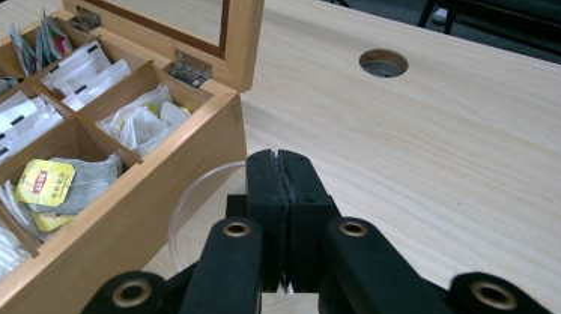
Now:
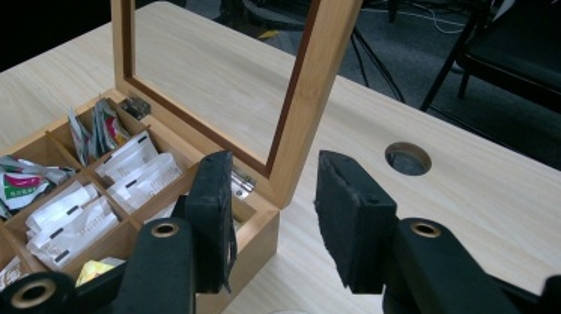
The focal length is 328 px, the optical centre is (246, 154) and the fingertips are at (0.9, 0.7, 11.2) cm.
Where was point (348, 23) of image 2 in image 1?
out of view
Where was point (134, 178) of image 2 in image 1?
[84, 84]
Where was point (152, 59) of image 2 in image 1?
out of view
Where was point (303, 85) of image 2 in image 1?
out of view
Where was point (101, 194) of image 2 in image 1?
[48, 103]
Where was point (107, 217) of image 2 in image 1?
[52, 118]
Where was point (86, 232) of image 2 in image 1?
[28, 134]
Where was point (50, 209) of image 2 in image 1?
out of view
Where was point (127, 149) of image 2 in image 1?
[75, 58]
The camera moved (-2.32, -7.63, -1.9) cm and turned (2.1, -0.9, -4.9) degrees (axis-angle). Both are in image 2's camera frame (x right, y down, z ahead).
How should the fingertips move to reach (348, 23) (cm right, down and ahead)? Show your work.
Match in image 1: out of view, so can't triangulate
Depth by eye ≈ 17.0 cm
Right of the camera = (x − centre x) × depth / focal length = (348 − 246) × 17.0 / 328 = 5.3 cm
Down from the camera = (y − centre y) × depth / focal length = (23 − 154) × 17.0 / 328 = -6.8 cm
From the fingertips = (right, down, depth) − fingertips = (5.3, -6.8, 17.0) − (0.9, 0.7, 11.2) = (4.4, -7.5, 5.8) cm
Between the fingers? no
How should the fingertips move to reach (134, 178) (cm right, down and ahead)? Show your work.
Match in image 1: (84, 84)
Lens distortion: small
Without the rotation = (84, 84) rotated by (-2.1, 0.9, 4.9) degrees = (98, 84)
Disparity in y = 84 − 178 = -94 px
Pixels from centre = 84 − 154 = -70 px
Depth = (focal length × move down − pixels from centre × move ahead) / disparity = (328 × (-7.63) − (-70) × (-1.9)) / (-94) = (-2502.64 − 133) / (-94) = -2635.64 / (-94) = 28.0 cm
Right of the camera = (x − centre x) × depth / focal length = (134 − 246) × 28.0 / 328 = -9.6 cm
Down from the camera = (y − centre y) × depth / focal length = (178 − 154) × 28.0 / 328 = 2.0 cm
From the fingertips = (right, down, depth) − fingertips = (-9.6, 2.0, 28.0) − (0.9, 0.7, 11.2) = (-10.5, 1.3, 16.8) cm
Between the fingers? no
